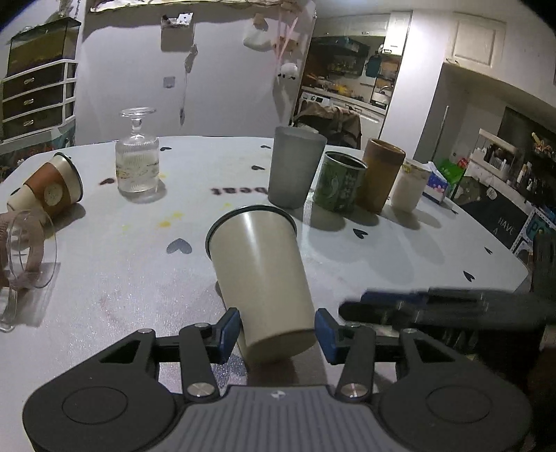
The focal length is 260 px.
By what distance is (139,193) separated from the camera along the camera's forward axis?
34.0cm

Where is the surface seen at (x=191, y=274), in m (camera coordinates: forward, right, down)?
(0.240, -0.083, 0.020)

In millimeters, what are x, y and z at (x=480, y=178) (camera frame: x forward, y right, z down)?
(1272, 1345, -498)

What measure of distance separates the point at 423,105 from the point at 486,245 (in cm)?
159.2

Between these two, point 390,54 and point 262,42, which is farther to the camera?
point 390,54

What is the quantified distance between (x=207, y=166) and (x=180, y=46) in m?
0.880

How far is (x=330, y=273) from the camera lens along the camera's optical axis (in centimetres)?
28.1

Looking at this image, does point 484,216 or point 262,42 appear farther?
point 484,216

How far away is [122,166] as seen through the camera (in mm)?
314

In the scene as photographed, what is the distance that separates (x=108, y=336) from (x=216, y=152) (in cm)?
46.5

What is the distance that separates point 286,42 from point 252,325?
133.1 cm

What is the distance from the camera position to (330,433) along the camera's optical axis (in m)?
0.046

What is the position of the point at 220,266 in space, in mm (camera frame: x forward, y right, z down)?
(172, -38, 9)

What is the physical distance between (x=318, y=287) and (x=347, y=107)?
2.574m

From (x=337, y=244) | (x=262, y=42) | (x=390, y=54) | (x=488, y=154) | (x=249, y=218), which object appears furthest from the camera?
(x=390, y=54)

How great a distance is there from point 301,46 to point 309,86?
2252mm

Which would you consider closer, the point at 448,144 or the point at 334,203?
the point at 334,203

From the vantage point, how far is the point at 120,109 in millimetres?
886

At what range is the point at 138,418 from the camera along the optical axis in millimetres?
45

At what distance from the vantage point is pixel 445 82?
128.3 cm

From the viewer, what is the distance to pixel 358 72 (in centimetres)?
247.2

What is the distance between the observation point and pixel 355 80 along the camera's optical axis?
255.6 cm

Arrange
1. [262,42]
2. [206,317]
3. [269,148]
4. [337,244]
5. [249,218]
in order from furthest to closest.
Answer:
[262,42] → [269,148] → [337,244] → [206,317] → [249,218]
